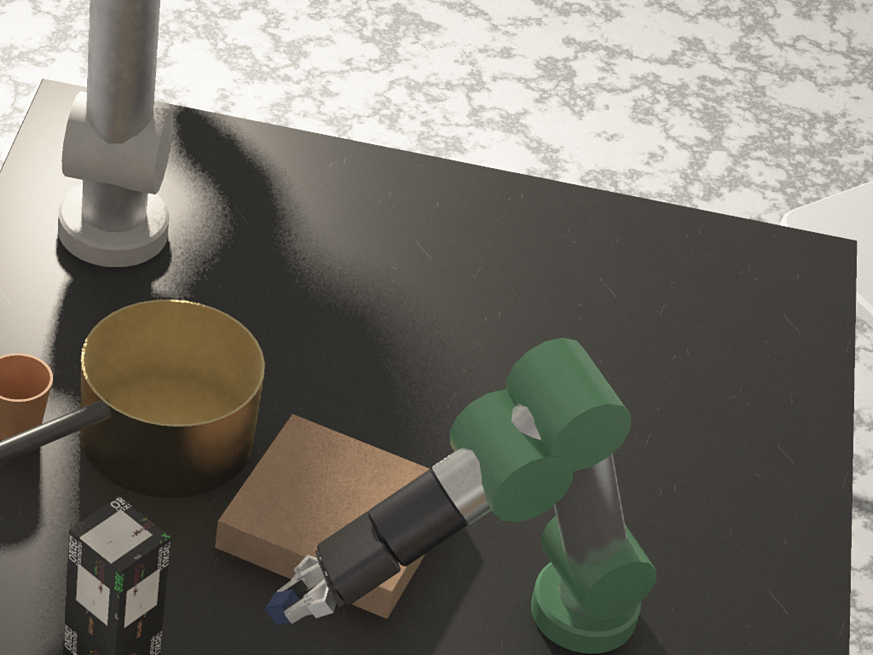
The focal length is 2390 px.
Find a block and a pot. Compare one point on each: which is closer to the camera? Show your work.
Block: pixel (280, 605), depth ~ 230.9 cm
Pot: pixel (163, 385), depth ~ 273.9 cm
Comparison: 230.9 < 273.9
Closer: block
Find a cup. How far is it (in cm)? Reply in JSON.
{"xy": [22, 392], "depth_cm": 266.6}
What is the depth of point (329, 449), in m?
2.645
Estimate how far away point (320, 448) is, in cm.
264.4
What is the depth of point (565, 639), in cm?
252.5
